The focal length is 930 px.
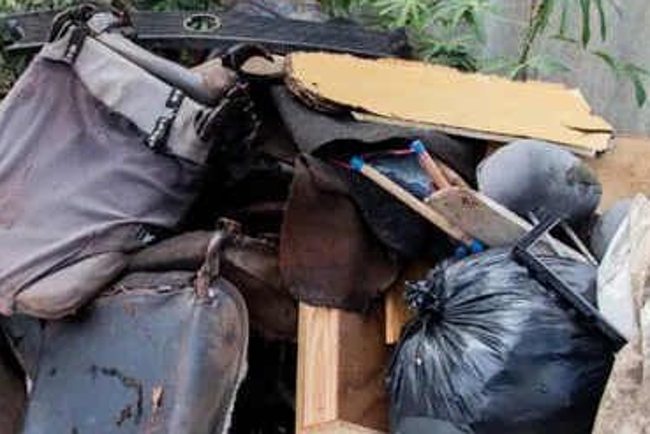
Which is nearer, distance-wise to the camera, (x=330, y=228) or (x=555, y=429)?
(x=555, y=429)

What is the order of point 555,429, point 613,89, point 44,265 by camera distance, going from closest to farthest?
point 555,429
point 44,265
point 613,89

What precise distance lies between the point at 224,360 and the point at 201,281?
0.19m

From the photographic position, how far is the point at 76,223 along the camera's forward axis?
7.28ft

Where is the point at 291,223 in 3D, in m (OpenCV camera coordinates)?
(-0.08, 0.02, 2.27)

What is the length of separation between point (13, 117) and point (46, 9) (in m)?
1.09

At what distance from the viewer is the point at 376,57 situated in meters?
2.99

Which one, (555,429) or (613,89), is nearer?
(555,429)

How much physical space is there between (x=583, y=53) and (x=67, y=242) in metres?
2.40

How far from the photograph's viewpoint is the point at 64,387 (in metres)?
2.05

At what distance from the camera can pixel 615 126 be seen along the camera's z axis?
3855 millimetres

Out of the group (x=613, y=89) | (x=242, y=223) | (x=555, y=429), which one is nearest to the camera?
(x=555, y=429)

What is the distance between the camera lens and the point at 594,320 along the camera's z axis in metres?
1.82

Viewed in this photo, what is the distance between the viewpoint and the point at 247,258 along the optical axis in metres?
2.30

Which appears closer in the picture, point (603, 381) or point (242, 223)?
point (603, 381)

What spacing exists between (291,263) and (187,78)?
54 cm

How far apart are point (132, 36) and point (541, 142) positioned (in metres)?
1.19

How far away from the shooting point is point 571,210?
88.3 inches

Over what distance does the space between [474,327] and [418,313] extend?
177mm

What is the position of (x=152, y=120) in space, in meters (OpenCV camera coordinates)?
(-0.43, -0.24, 2.31)

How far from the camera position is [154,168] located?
7.59ft

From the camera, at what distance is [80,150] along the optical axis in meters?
2.34

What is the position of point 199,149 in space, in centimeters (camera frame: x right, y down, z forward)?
(-31, -17, 230)
